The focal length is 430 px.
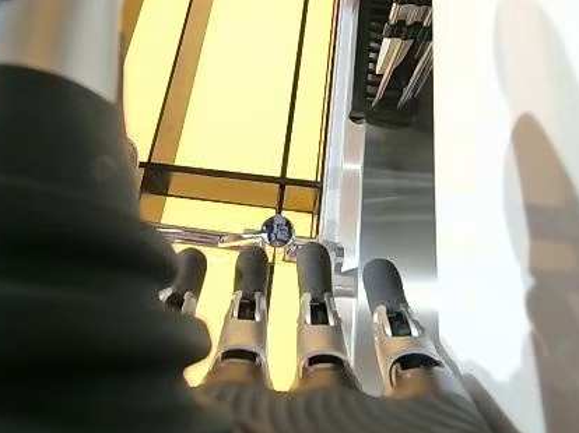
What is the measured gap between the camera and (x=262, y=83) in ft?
2.54

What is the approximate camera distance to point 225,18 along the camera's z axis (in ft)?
2.69

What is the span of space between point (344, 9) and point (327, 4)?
0.437 feet

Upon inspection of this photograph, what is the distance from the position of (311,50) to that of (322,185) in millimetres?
300

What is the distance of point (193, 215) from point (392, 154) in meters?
0.32

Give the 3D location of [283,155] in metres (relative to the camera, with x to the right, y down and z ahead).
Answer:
(-0.010, -0.102, 0.714)

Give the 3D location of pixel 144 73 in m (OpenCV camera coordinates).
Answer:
(-0.268, -0.266, 0.773)

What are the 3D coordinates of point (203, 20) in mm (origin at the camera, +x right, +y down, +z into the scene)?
(-169, -388, 818)

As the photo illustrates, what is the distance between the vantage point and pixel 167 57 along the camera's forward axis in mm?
786

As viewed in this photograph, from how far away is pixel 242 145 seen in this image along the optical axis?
28.76 inches

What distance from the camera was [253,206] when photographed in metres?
0.70

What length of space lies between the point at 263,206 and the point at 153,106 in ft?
0.90

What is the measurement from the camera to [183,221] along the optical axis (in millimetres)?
691

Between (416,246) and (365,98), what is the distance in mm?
206

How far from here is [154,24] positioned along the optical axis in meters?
0.81

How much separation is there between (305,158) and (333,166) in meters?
0.10

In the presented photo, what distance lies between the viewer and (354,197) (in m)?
0.55

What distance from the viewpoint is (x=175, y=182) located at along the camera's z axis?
0.69 meters
